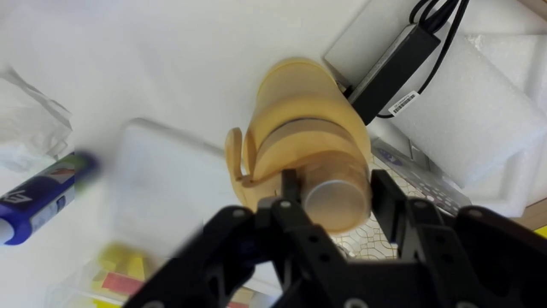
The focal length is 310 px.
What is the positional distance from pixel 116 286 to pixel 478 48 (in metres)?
0.557

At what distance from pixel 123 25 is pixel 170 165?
0.186 metres

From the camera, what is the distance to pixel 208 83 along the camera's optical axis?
39.9 cm

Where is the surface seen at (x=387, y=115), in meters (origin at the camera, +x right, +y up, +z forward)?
(0.138, 0.049, 0.385)

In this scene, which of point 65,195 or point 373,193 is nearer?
point 373,193

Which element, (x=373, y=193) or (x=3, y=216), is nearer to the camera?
(x=373, y=193)

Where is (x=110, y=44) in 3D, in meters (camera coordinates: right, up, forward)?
(-0.202, 0.135, 0.384)

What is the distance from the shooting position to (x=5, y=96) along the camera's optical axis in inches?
15.94

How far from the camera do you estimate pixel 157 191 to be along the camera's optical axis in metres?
0.460

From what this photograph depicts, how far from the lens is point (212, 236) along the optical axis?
0.104 m

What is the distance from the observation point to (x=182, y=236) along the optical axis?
0.494 metres

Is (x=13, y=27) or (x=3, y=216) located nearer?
(x=3, y=216)

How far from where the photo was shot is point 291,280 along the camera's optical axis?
102 millimetres

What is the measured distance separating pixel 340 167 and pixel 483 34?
1.074 feet

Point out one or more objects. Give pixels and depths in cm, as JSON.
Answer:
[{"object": "black power adapter", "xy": [395, 71], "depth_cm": 32.1}]

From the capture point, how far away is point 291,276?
0.103 m

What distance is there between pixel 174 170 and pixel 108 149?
9.7 centimetres

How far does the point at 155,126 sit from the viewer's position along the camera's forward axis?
0.423m
